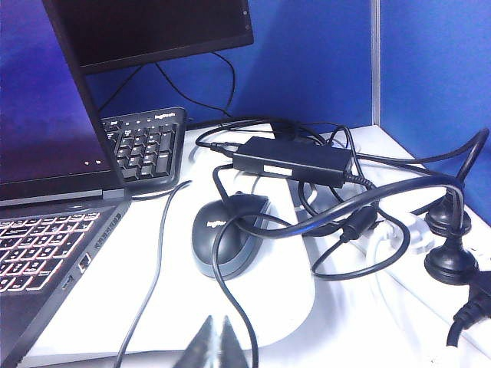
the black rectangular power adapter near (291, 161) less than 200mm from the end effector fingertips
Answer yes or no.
no
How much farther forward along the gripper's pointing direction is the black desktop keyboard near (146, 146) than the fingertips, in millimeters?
Still 355mm.
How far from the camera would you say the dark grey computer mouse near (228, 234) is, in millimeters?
That's 270mm.
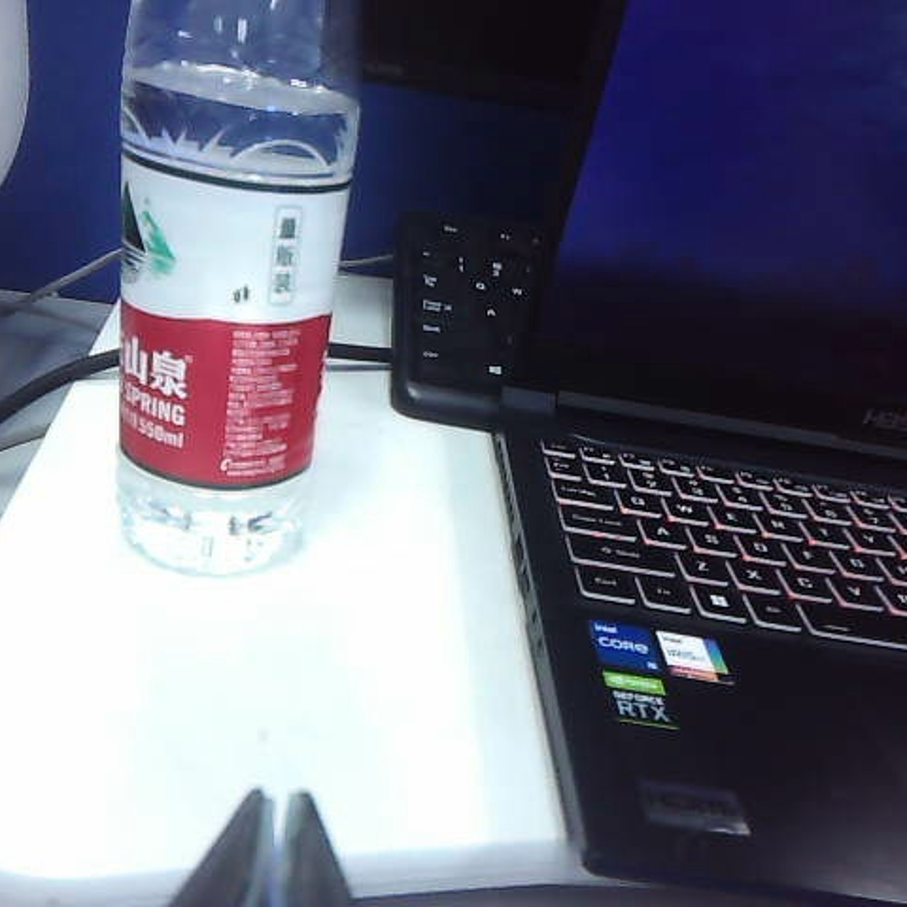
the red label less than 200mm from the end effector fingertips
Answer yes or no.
yes
